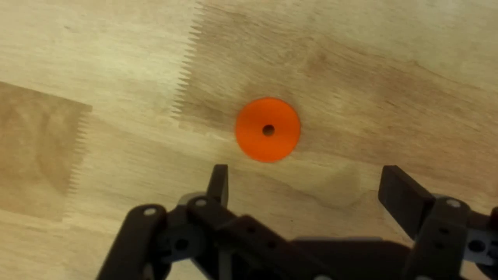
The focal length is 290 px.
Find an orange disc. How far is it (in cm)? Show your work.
Location: (269, 125)
Edge pixels: (235, 129), (300, 129)
Apparent size = 300 - 235 = 65 px
Physical size ≈ 3.6 cm
Depth = focal length × physical size / apparent size = 290 × 3.6 / 65 = 16.1 cm
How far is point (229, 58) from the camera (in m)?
0.160
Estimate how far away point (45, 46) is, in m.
0.153
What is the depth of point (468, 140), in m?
0.179
